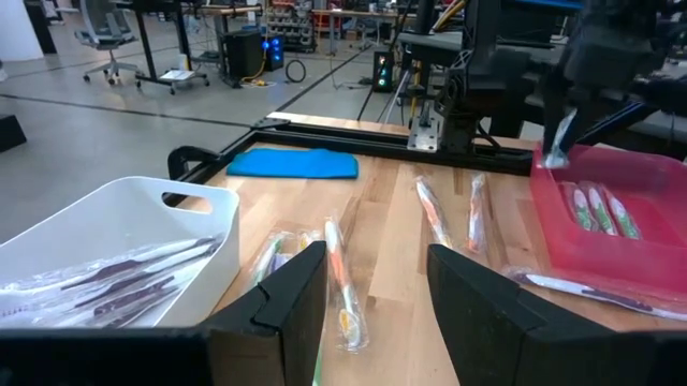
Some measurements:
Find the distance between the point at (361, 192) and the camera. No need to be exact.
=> About 20 in from the camera.
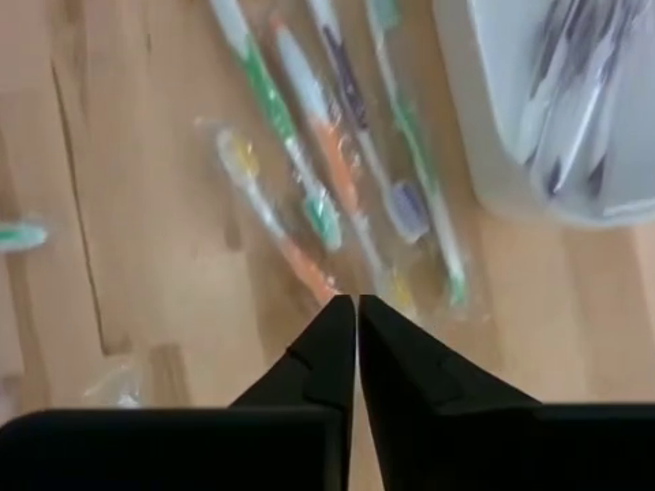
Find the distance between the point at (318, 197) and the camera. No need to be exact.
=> About 9 in from the camera.
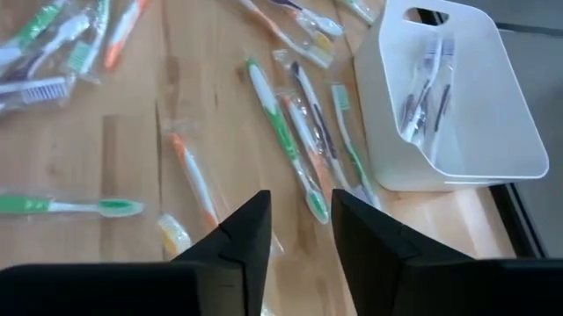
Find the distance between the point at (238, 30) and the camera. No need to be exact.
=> About 12 in from the camera.
